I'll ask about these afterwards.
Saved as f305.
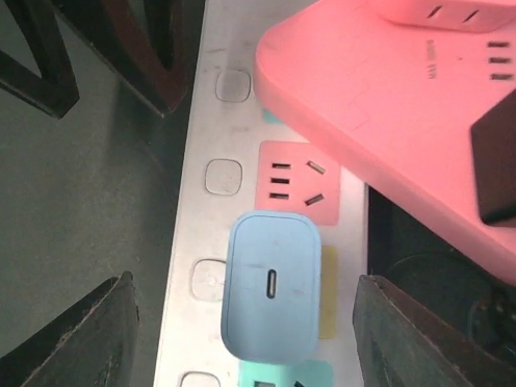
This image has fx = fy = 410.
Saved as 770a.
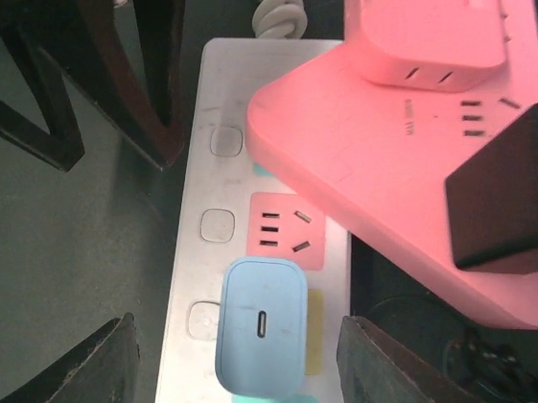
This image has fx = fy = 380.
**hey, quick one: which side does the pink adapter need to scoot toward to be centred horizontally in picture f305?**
left

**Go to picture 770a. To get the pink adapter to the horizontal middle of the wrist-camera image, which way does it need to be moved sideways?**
left

